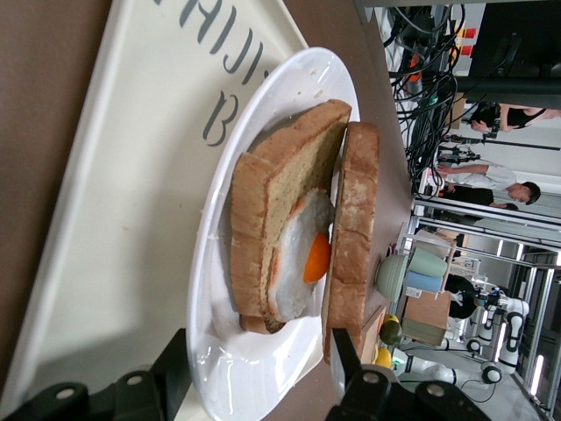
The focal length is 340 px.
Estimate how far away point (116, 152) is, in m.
0.12
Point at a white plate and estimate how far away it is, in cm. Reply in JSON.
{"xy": [244, 370], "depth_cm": 20.7}
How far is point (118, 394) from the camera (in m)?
0.10
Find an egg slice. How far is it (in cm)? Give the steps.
Pixel: (302, 250)
Endpoints: (289, 320), (313, 189)
Size in the image = sqrt((313 - 289)**2 + (320 - 189)**2) = 133 px
Actual size ~ 8.1 cm
Distance from the camera = focal length * actual size / size in the image = 340 * 8.1 / 133 = 20.7 cm
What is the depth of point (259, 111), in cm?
15.3
